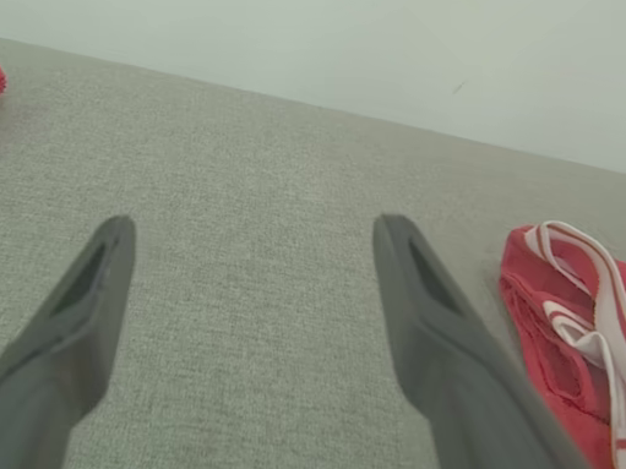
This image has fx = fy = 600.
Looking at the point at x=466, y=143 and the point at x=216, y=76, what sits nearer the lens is the point at x=466, y=143.
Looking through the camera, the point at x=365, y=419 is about 23.2 cm away.
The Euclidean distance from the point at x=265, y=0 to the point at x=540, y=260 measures 43.9 cm.
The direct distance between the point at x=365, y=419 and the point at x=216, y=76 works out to 50.5 cm.
